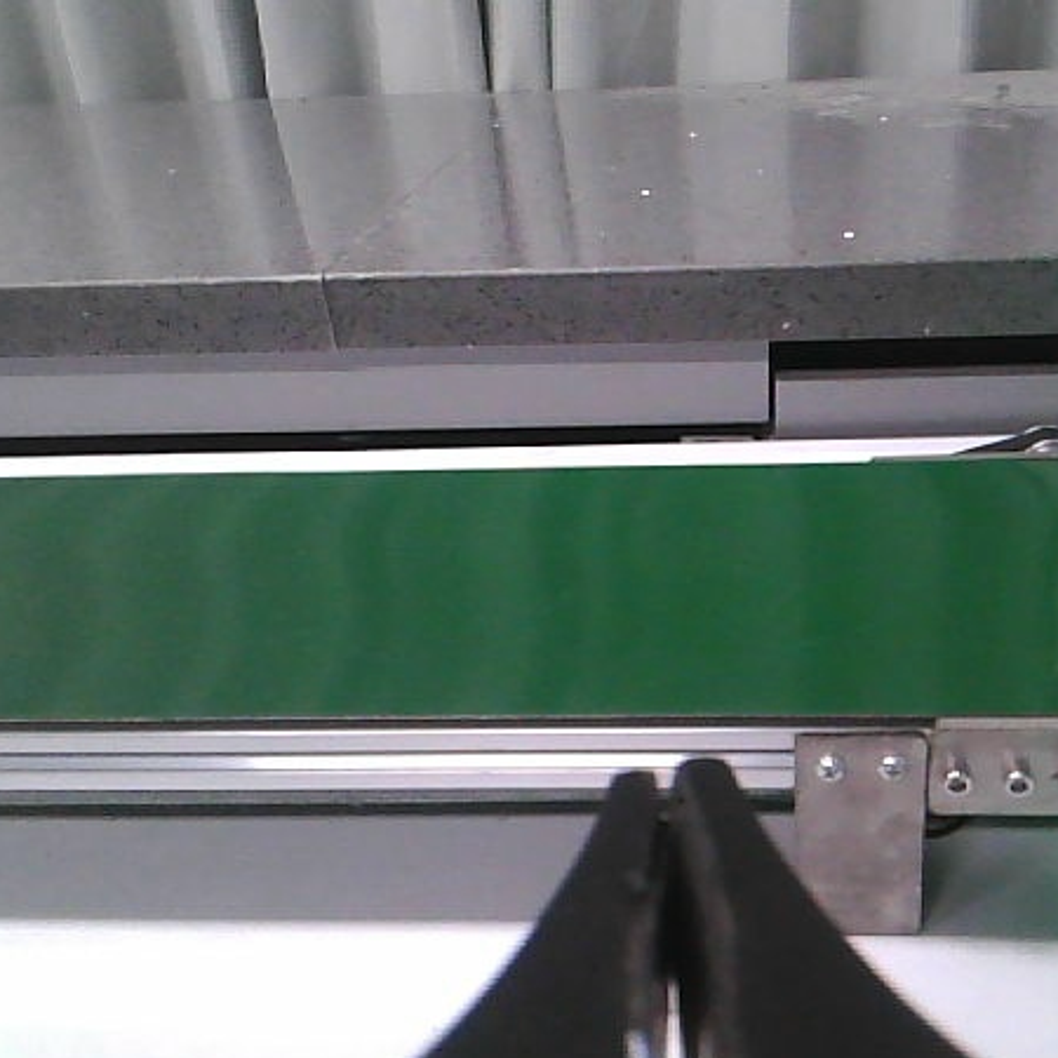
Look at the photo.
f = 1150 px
Query: A card covers exactly one half of the image, right or left. Which half must it be if the metal bracket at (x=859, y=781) is showing?
Result: Left.
Query: To put the metal bracket at the image centre by sliding the object itself, should it move right or left?
Result: Left.
